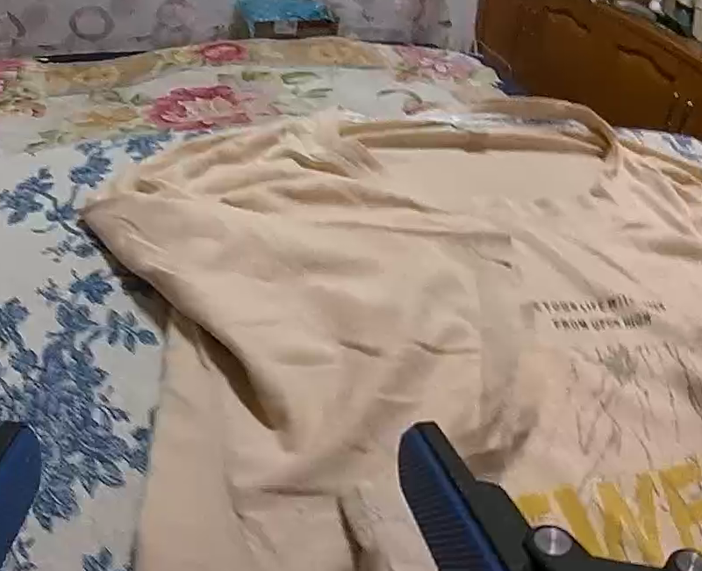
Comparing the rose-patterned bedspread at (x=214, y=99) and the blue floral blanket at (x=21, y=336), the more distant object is the rose-patterned bedspread.
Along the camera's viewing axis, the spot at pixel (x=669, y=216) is 33 centimetres out.
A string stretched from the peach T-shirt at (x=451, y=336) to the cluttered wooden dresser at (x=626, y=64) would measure 166 centimetres.
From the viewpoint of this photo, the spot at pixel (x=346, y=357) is 21 centimetres away.
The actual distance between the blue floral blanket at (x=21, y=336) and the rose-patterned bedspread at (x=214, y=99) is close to 95 centimetres.
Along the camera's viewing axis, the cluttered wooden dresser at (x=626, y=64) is 146 centimetres out.
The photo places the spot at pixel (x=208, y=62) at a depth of 118 centimetres.
